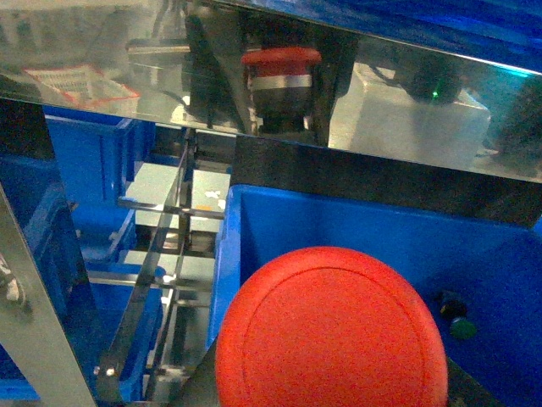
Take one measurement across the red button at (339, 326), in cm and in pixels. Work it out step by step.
True size ≈ 3.9 cm
Endpoints: (221, 326), (436, 326)
Size in the image = 436 - 221 = 215 px
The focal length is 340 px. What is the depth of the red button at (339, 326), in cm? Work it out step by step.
Depth = focal length * true size / size in the image = 340 * 3.9 / 215 = 6.2 cm
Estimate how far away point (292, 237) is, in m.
0.49
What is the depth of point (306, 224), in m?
0.48
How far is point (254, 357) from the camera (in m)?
0.06
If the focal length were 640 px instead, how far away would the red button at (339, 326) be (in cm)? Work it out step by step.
Depth = focal length * true size / size in the image = 640 * 3.9 / 215 = 11.6 cm
